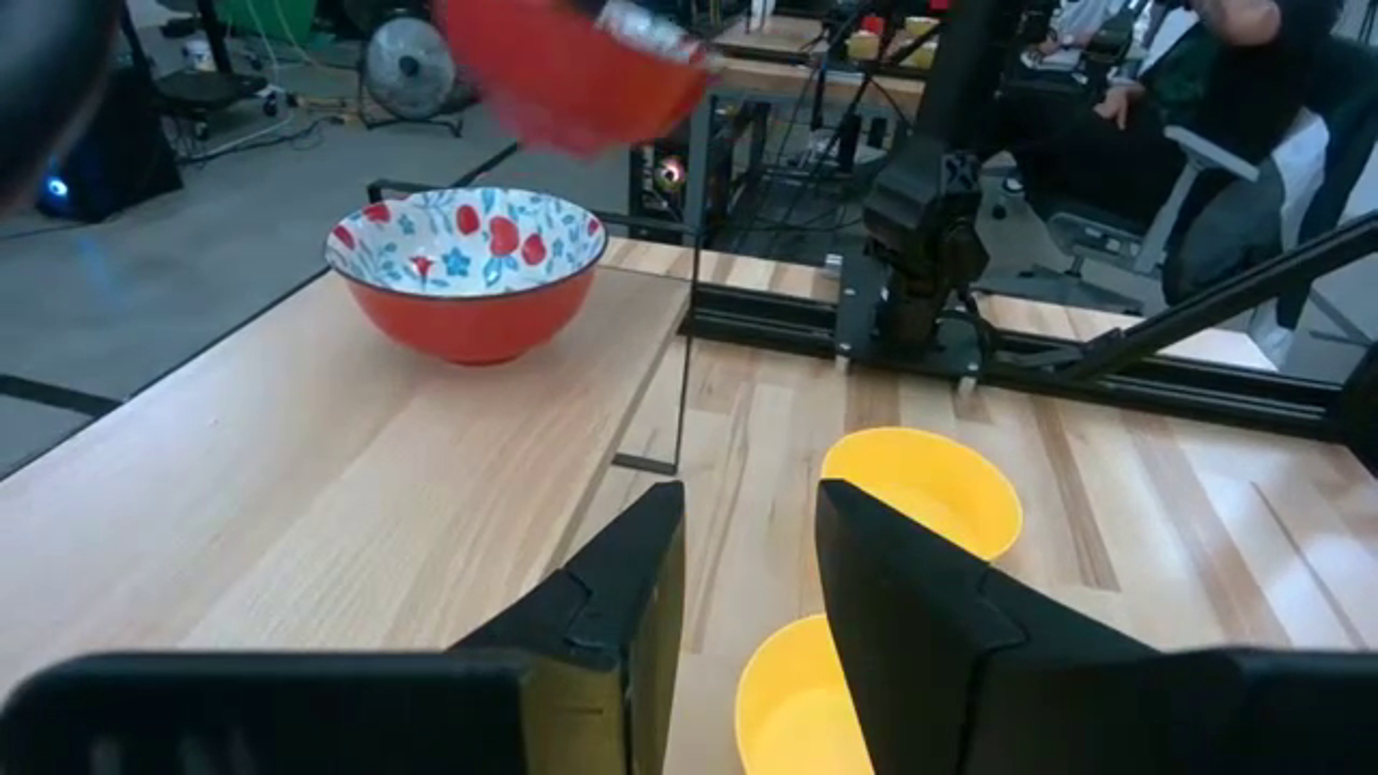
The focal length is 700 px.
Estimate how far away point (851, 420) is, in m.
0.554
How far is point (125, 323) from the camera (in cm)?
208.8
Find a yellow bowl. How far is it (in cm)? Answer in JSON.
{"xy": [926, 474], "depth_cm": 46.9}
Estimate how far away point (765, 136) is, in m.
2.965
